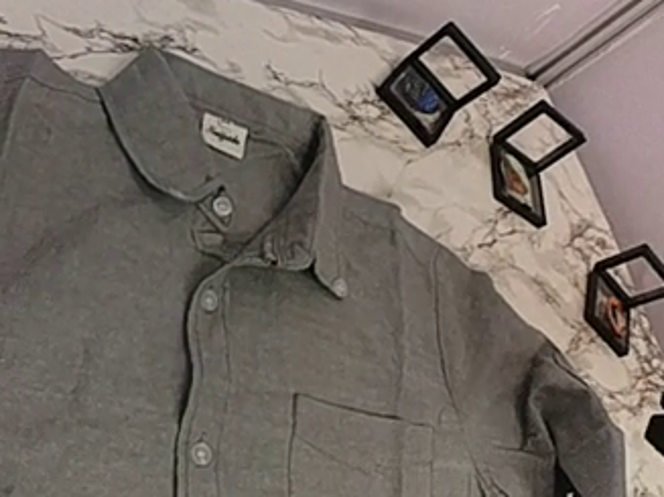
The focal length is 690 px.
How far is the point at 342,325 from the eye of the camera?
17.02 inches

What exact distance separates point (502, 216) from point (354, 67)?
194 mm

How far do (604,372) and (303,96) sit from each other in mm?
386

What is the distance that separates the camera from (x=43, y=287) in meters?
0.321

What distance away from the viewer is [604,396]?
0.607 meters

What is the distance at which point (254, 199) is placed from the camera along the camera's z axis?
44.0 centimetres

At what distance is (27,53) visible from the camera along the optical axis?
364mm

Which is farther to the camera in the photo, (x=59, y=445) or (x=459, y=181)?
(x=459, y=181)

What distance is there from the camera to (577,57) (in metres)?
0.831

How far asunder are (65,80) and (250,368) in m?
0.200

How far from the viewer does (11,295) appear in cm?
30.8

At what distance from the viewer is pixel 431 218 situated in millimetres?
552

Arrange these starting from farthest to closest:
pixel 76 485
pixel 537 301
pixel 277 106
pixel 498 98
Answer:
pixel 498 98
pixel 537 301
pixel 277 106
pixel 76 485

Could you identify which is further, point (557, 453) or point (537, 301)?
point (537, 301)

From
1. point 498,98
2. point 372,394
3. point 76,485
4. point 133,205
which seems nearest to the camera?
point 76,485

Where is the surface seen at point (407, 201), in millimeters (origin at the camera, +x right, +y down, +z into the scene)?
(60, -37, 540)

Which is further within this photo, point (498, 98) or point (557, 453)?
point (498, 98)

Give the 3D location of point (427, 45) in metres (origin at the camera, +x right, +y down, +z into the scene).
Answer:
(0.086, -0.182, 0.594)

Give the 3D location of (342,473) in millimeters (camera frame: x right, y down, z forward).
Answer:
(6, 130, 381)

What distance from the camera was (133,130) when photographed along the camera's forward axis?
38.7 centimetres

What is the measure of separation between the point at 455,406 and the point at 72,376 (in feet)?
0.868

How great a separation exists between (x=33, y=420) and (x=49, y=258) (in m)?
0.086

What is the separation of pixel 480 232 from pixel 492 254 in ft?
0.073
